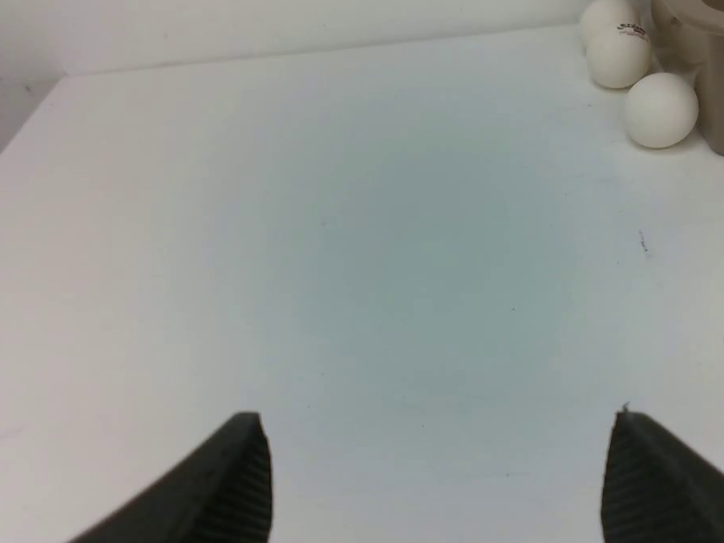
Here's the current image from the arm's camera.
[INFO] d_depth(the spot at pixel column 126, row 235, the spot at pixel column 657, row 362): 13 cm
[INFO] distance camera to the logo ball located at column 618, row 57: 45 cm
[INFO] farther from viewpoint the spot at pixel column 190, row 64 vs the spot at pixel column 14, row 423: the spot at pixel column 190, row 64
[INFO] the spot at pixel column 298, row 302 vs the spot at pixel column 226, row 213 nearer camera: the spot at pixel column 298, row 302
